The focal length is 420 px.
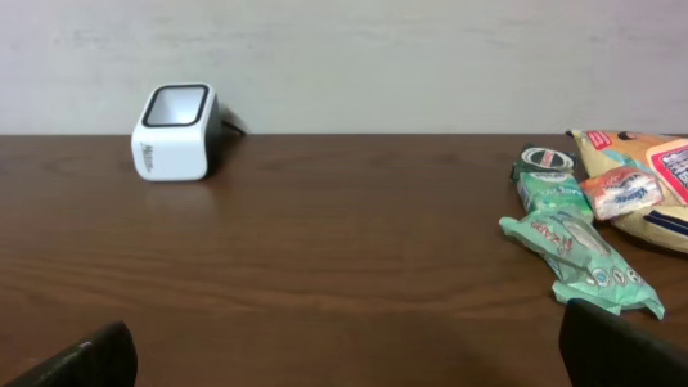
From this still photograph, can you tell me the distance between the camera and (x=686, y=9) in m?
0.540

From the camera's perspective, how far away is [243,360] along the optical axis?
0.290 metres

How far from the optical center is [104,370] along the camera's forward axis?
7.8 cm

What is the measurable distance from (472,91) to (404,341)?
41.3 centimetres

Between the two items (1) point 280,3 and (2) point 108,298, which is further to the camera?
(1) point 280,3

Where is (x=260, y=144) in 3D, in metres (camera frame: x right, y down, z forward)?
(-0.123, -0.072, 0.610)

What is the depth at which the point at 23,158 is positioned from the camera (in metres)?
0.585

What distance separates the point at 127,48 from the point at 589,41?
63.2 cm

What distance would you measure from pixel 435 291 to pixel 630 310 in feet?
0.478

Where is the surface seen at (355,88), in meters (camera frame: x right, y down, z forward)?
(0.016, -0.150, 0.596)

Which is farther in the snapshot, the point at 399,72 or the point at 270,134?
the point at 270,134

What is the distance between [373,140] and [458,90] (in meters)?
0.139

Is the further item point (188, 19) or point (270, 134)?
point (270, 134)

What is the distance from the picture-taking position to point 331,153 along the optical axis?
57.8 centimetres

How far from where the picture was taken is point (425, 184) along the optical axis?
1.635ft

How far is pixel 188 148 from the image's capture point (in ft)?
1.614

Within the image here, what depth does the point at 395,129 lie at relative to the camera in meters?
0.629

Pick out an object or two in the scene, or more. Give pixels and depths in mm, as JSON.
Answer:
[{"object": "green packet", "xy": [581, 261], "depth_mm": 319}]
